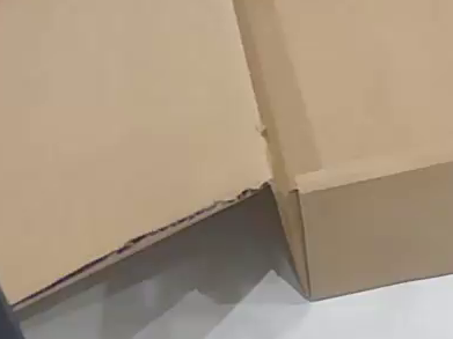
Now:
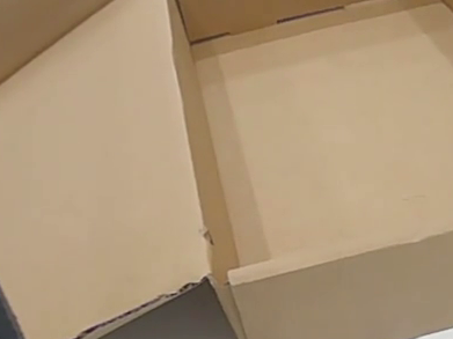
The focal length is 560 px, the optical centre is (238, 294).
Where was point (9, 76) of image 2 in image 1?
out of view
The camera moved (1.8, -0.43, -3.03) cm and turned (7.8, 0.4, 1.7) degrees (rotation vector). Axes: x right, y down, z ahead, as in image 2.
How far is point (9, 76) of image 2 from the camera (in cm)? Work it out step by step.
In image 1: out of view, so can't triangulate
Depth by eye ≈ 42.2 cm
